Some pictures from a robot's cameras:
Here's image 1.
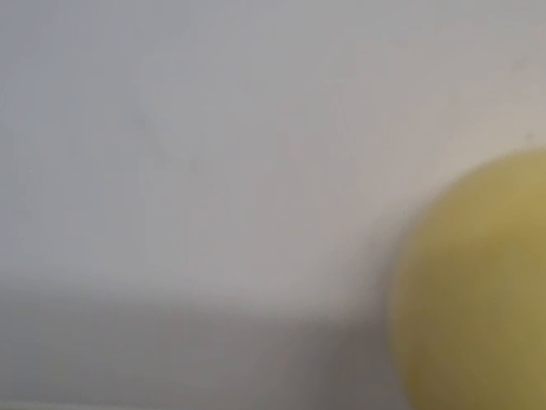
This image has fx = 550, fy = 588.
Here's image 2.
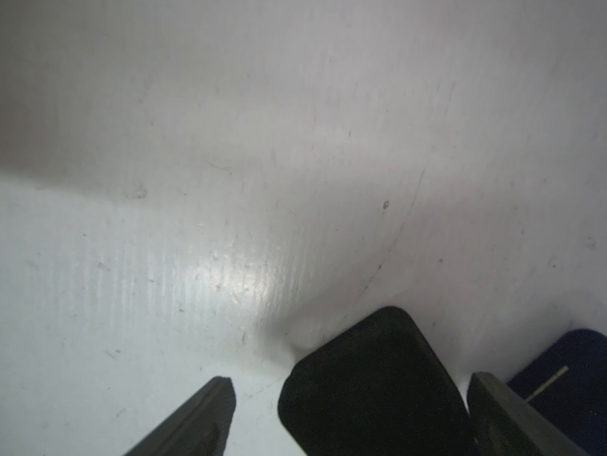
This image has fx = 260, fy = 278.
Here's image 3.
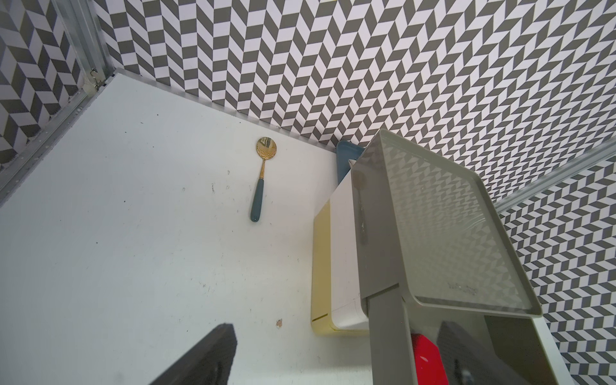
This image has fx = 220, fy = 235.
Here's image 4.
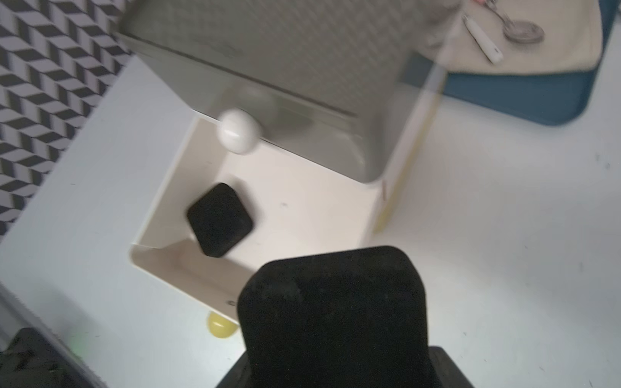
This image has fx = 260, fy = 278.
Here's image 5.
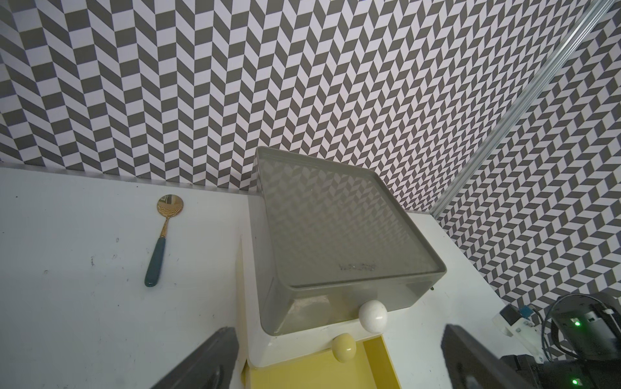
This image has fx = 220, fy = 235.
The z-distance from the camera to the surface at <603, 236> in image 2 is 82 millimeters.
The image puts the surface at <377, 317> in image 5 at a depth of 210 millimeters.
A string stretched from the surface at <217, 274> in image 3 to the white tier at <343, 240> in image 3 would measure 193 millimeters.
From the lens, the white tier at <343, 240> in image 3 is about 306 millimeters away.
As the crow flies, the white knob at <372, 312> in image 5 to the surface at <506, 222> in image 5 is 759 millimeters.
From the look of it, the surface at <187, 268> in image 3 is 305 millimeters from the camera.
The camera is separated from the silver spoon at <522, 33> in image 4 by 338 millimeters.
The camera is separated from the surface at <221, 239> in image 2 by 109 millimeters.
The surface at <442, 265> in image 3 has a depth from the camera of 219 millimeters.
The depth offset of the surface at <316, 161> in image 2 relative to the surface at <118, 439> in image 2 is -43 millimeters.
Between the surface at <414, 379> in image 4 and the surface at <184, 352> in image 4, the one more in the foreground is the surface at <414, 379> in image 4.
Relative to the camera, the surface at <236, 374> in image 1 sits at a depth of 61 millimeters.
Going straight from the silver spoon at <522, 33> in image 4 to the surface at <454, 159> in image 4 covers 187 millimeters.
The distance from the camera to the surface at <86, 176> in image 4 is 467 millimeters.
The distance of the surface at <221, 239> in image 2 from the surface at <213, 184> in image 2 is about 21 millimeters.
